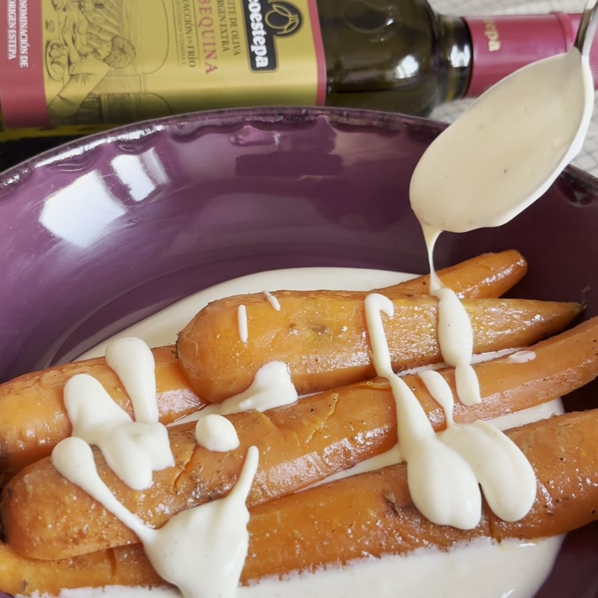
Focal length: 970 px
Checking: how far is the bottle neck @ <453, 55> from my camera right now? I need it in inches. about 14.8 in
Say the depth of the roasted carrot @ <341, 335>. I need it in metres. about 0.313 m
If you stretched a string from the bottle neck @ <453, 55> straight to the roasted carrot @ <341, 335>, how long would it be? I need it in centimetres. about 13.1 cm
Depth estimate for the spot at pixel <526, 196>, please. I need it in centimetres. about 31.1 cm
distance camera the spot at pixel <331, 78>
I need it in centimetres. about 37.7 cm
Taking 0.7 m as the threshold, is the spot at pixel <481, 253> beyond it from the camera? no
